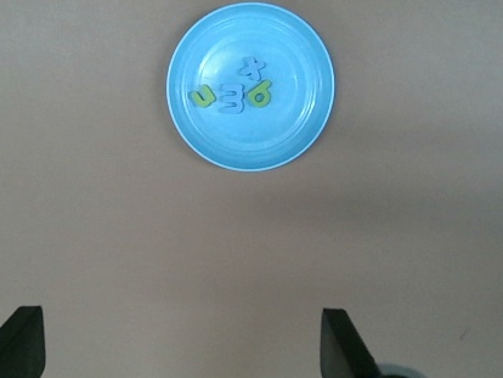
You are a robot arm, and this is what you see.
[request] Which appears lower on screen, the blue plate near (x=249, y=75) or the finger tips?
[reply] the finger tips
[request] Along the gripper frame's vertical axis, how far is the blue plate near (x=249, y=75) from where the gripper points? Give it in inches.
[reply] 4.9 up
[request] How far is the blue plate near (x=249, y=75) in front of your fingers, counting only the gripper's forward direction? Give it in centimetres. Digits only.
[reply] 42.5
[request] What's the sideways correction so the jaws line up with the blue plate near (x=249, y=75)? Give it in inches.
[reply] 2.2 right
